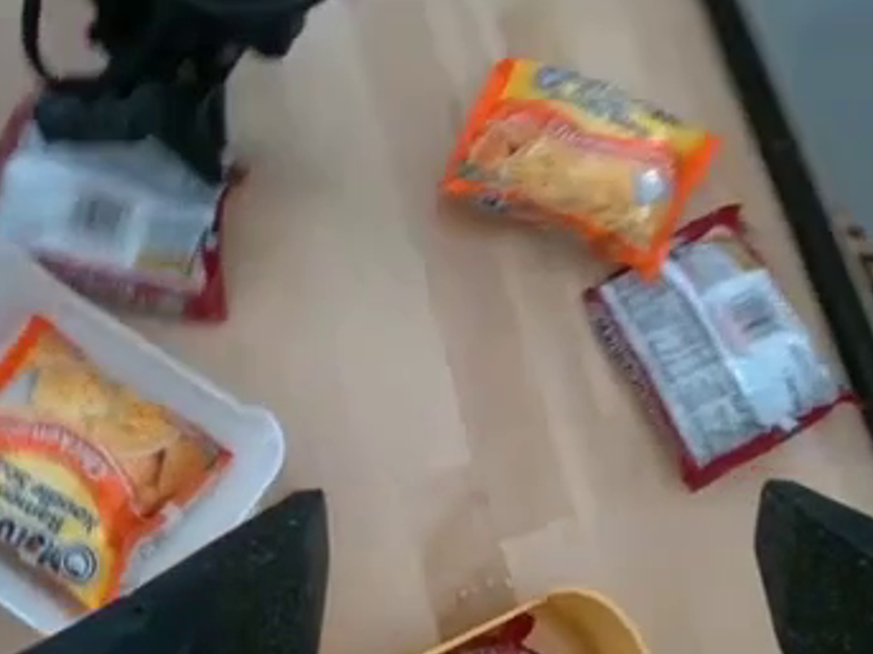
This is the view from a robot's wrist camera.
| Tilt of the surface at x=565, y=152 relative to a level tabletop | 12° |
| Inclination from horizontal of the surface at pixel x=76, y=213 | 10° |
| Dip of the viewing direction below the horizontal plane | 71° |
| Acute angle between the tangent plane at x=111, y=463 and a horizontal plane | 15° |
